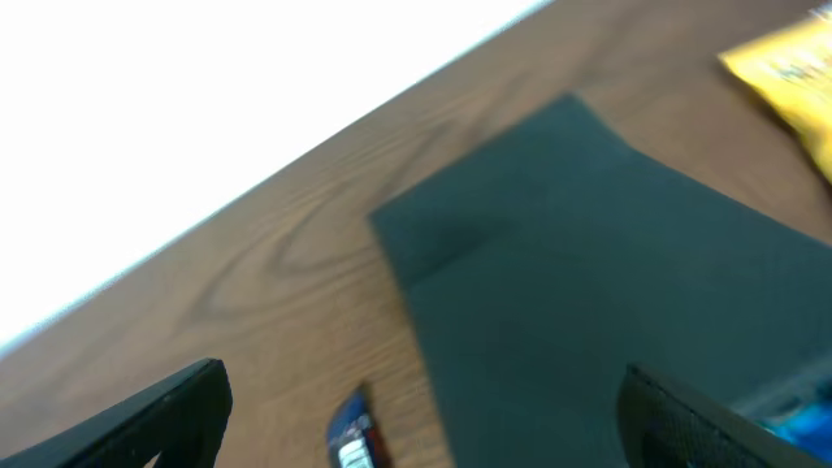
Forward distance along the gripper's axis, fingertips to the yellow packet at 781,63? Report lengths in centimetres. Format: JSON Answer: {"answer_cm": 22.4}
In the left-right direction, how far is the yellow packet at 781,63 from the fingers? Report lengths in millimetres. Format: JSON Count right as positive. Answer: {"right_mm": 236}
